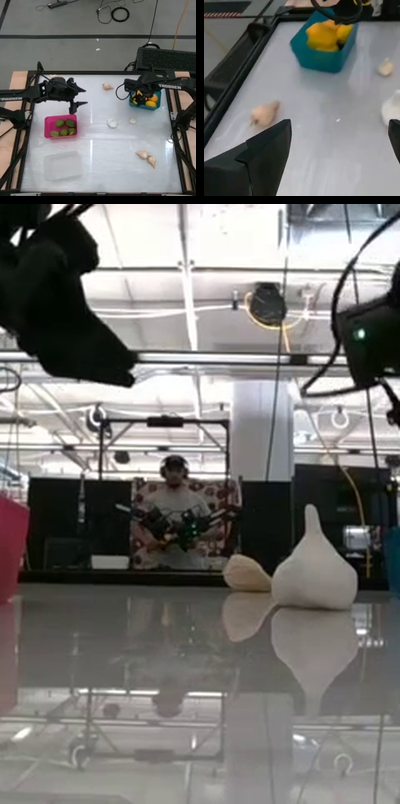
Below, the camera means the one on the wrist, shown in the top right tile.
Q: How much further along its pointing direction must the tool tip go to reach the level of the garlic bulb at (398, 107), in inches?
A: Roughly 6.8 in ahead of the tips.
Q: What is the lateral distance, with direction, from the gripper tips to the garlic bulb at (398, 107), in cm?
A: About 11.1 cm right, I think.
